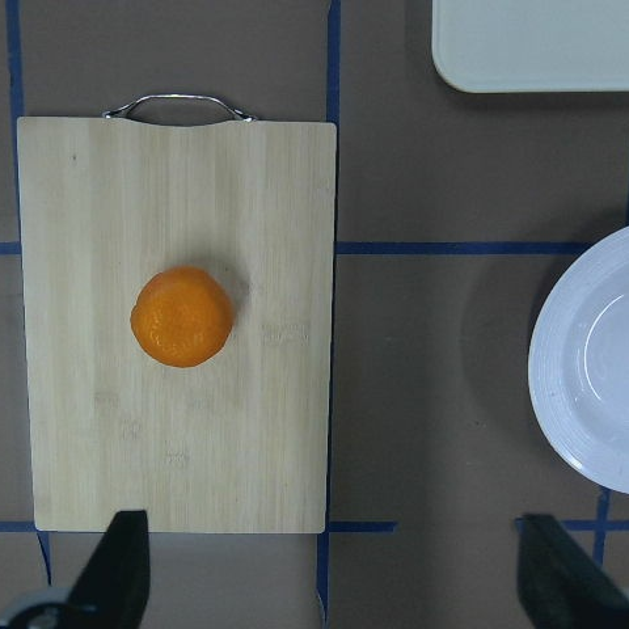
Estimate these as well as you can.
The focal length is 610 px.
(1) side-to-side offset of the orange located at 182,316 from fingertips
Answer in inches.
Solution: 3.2 in left
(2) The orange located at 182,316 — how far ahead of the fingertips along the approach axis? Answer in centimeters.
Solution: 26.4 cm
